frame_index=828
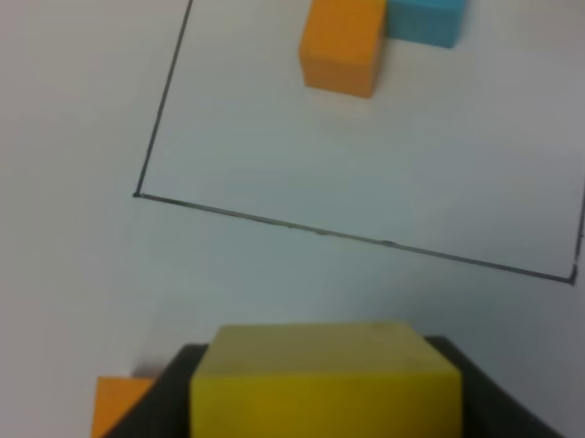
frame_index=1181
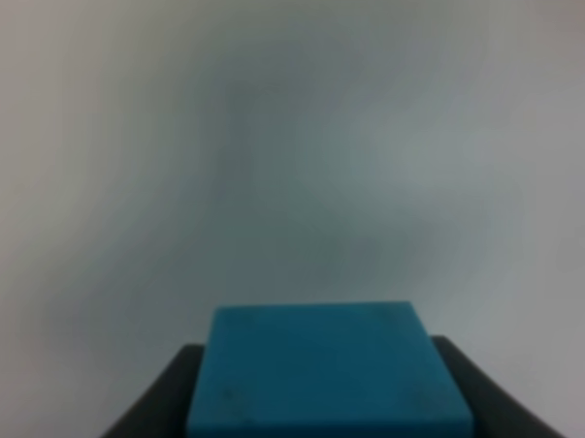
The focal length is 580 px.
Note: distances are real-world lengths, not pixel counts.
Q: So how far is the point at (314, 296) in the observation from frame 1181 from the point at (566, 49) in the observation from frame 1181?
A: I get 0.125 metres.
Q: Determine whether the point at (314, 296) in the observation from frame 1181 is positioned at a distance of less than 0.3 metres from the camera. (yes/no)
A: Yes.
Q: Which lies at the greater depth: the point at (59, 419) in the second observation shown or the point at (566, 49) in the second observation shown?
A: It would be the point at (566, 49) in the second observation shown.
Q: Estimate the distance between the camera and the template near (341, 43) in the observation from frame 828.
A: 0.309 metres, roughly.
